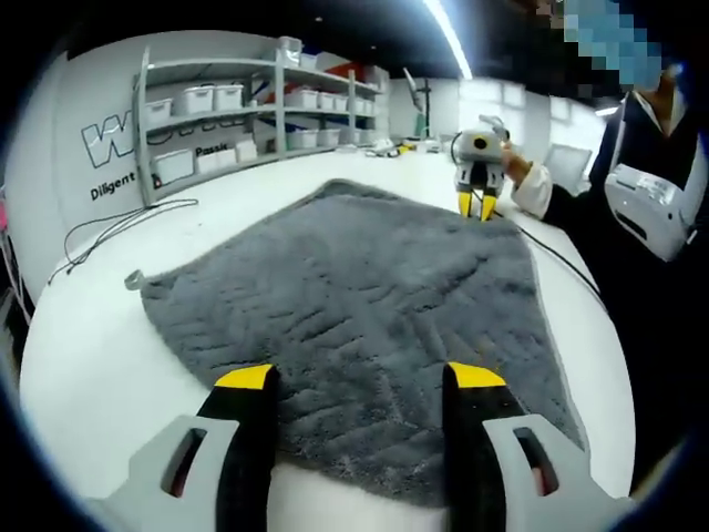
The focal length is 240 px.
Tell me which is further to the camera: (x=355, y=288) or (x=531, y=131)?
(x=531, y=131)

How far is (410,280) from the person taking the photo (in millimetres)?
178

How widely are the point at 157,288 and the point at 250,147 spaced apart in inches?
106.42

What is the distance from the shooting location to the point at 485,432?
0.179 ft

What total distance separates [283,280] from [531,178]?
1.473 feet

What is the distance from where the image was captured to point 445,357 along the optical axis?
0.118 meters

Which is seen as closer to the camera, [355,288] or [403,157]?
[355,288]

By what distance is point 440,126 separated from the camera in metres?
4.970

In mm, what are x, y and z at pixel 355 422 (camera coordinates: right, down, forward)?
(-2, 70, 88)

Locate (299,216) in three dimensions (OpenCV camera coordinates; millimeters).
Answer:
(-75, -62, 289)

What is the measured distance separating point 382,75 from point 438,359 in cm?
595.0

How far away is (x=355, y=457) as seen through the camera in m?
0.073

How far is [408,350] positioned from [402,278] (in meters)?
0.069

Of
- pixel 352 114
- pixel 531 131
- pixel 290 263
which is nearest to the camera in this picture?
pixel 290 263

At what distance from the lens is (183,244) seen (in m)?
0.275

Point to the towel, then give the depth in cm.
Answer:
[355,299], 16.0 cm

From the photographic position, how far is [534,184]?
13.04 inches

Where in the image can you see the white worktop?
(101, 367)

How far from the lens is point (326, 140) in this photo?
3122 millimetres
